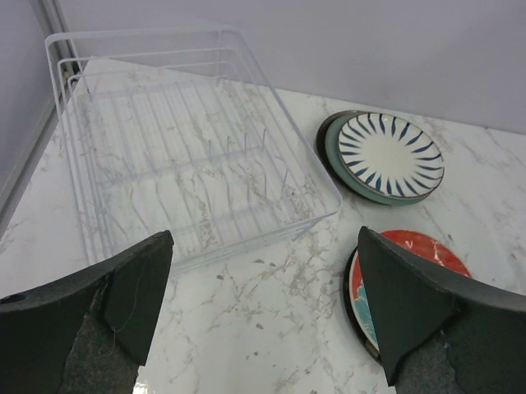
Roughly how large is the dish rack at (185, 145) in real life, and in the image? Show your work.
True size ~ 39.3 cm
Opposite edges: (69, 162), (292, 121)
Apparent size = sqrt((292 - 69)**2 + (162 - 121)**2) = 227 px
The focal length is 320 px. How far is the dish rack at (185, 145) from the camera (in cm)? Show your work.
Distance = focal length * true size / apparent size = 320 * 39.3 / 227 = 55.4 cm
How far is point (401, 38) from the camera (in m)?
0.592
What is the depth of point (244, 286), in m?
0.453
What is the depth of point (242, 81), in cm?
67.5
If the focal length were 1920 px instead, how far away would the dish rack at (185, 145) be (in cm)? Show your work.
Distance = focal length * true size / apparent size = 1920 * 39.3 / 227 = 332.4 cm
